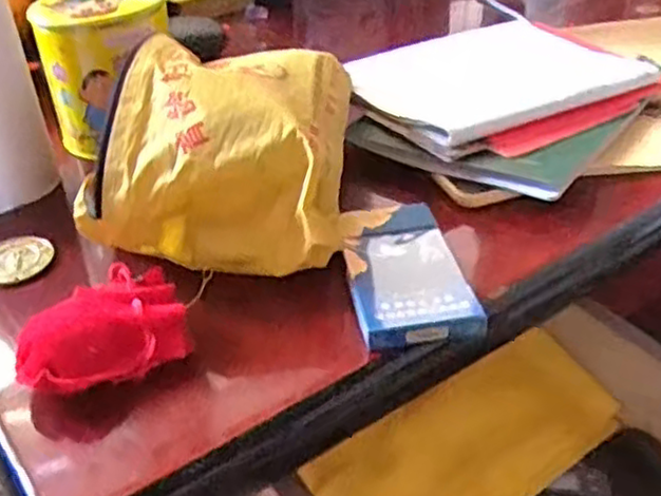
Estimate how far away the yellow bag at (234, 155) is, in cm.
40.9
